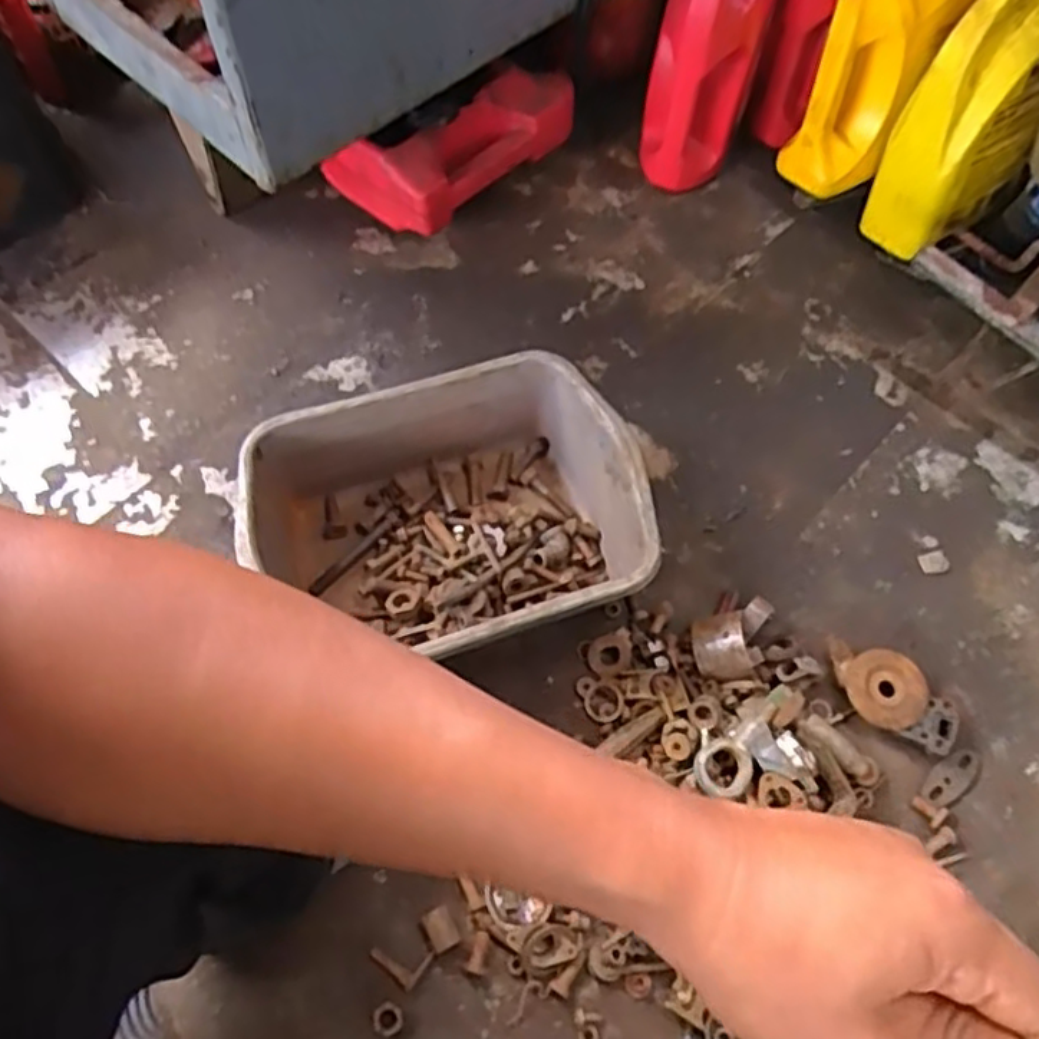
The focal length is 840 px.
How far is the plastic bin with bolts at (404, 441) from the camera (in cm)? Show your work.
Edges: (238, 561), (642, 454)
Physical span ≈ 39.5 cm
Apparent span = √((642 − 238)² + (561 − 454)²) = 418 px
Depth = focal length × physical span / apparent span = 840 × 39.5 / 418 = 79.4 cm
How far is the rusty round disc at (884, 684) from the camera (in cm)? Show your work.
Edges: (842, 687), (929, 687)
Physical span ≈ 7.9 cm
Apparent span = 929 − 842 = 87 px
Depth = focal length × physical span / apparent span = 840 × 7.9 / 87 = 76.3 cm
